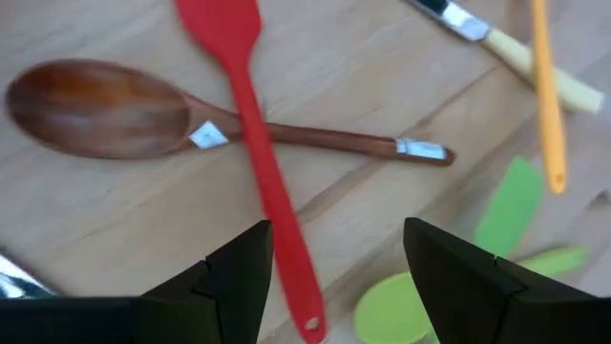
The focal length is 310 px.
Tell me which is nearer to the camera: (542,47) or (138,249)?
(138,249)

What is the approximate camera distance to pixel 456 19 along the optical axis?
7.62 inches

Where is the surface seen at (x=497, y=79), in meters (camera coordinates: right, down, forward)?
(0.131, -0.066, 0.212)

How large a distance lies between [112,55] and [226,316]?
0.425ft

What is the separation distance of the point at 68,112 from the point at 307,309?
128mm

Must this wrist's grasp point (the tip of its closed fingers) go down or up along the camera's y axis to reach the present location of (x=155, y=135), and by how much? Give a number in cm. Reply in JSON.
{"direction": "up", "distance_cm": 3.6}

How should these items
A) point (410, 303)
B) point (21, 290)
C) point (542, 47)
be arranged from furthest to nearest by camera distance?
point (542, 47)
point (410, 303)
point (21, 290)

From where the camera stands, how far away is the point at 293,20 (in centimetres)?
16.4

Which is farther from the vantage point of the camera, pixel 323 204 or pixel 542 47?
pixel 542 47

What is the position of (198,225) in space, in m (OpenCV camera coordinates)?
(-0.052, 0.024, 0.147)

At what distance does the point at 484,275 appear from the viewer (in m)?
0.07

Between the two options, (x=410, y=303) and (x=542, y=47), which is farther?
(x=542, y=47)

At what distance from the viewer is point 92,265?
13.3cm

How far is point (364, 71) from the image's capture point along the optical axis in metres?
0.18

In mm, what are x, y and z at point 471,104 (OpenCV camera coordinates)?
(108, -47, 204)

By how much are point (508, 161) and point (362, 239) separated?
125mm

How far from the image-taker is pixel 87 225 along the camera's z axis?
132mm

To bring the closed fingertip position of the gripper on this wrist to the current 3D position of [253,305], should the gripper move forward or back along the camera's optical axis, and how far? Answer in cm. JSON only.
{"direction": "back", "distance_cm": 2.9}

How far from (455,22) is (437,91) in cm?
4.5

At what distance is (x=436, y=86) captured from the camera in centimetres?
19.5

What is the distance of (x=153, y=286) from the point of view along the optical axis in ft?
0.46

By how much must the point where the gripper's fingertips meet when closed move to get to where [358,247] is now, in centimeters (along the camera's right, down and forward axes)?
(1.9, 2.2, 6.8)

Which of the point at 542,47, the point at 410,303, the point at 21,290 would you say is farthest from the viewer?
the point at 542,47

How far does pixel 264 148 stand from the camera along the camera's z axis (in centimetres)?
14.2

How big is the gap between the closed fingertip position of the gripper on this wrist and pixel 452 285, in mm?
43

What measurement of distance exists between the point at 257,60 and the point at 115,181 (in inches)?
3.46

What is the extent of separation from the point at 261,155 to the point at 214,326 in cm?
9.2
